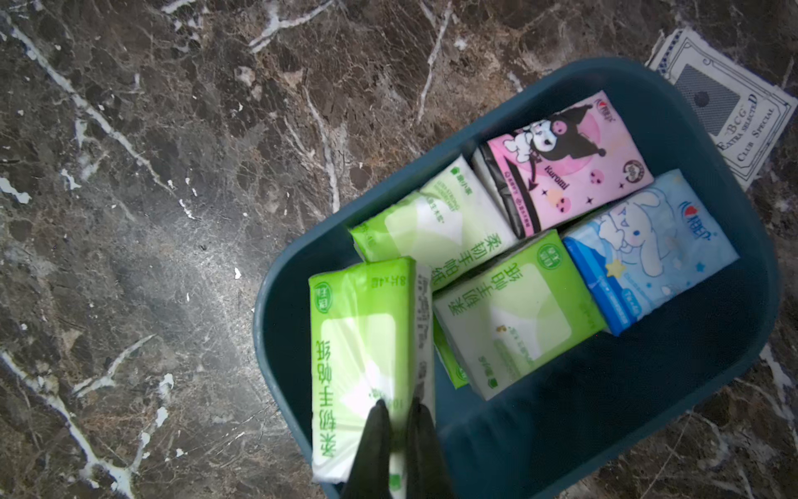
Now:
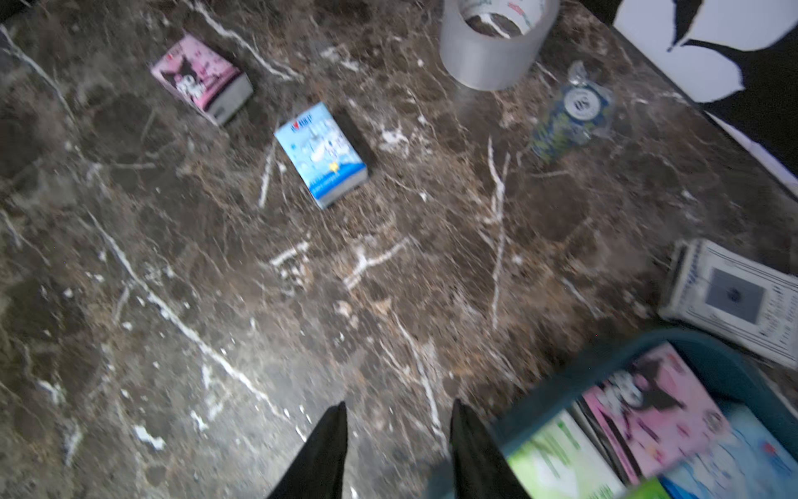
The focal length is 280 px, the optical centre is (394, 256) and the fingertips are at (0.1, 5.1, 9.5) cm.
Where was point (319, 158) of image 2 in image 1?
out of view
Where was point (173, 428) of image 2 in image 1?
[40, 184]
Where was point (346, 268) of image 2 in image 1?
[254, 27]
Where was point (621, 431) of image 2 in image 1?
[525, 178]
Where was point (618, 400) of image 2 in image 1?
[527, 145]
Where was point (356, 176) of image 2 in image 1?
out of view
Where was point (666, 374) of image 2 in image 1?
[591, 119]
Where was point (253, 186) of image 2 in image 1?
out of view
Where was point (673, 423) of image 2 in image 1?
[587, 170]
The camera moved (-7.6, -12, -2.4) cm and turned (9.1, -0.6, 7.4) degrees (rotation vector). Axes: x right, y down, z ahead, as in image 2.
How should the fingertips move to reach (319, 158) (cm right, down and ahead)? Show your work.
In image 1: out of view, so can't triangulate
Depth by eye ≈ 24.7 cm
Right of the camera ≈ -6.6 cm
Down from the camera ≈ -8.0 cm
Offset = (right, down, depth) - fingertips = (-6.6, -8.0, 24.7) - (0.1, 5.1, 9.5) = (-6.7, -13.1, 15.2) cm
Would the fingertips close on that exact spot? no
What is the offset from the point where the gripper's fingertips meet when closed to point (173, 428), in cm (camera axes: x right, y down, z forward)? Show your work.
In image 1: (40, 184)
Lens distortion: small, but non-square pixels can throw off triangulation
Depth by eye ≈ 24.1 cm
Right of the camera ≈ -19.2 cm
Down from the camera ≈ 13.8 cm
Offset = (right, down, depth) - fingertips = (-19.2, 13.8, 24.1) - (0.1, 5.1, 9.5) = (-19.3, 8.7, 14.6) cm
Would the fingertips close on that exact spot? no
